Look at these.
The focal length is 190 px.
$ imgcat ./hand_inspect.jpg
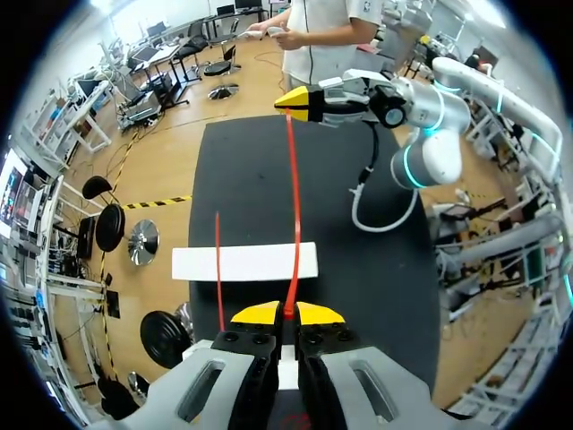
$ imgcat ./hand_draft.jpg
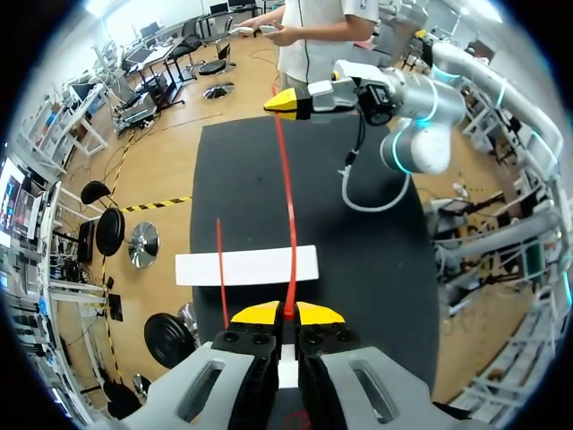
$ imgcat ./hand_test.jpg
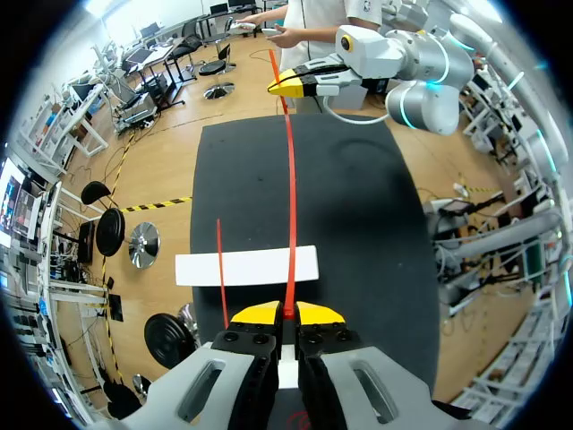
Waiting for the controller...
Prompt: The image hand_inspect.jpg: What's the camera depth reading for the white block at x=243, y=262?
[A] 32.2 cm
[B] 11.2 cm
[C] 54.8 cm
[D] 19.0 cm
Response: A

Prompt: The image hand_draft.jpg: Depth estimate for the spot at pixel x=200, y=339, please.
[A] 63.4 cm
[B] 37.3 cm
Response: B

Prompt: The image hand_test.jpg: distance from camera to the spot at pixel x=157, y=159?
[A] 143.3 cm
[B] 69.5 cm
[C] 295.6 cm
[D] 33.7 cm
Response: A

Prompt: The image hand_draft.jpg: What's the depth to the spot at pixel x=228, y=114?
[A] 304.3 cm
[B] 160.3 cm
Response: B

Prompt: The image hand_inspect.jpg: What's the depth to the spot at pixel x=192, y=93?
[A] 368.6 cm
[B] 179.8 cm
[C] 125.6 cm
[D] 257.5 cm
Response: B

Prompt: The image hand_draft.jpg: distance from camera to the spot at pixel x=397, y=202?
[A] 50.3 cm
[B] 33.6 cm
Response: A

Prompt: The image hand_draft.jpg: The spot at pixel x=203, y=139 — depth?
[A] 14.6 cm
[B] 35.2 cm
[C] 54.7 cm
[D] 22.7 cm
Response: C

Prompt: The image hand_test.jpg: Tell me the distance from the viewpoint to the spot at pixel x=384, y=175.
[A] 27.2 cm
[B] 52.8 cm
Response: B

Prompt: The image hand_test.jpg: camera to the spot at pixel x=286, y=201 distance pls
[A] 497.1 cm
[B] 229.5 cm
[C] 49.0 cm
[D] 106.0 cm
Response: C

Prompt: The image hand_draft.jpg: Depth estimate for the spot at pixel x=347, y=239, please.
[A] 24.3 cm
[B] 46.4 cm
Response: B

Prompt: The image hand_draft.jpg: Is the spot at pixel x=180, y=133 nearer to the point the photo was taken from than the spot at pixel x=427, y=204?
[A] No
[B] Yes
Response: A

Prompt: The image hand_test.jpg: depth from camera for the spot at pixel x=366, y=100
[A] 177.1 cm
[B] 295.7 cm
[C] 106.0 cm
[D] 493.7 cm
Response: A

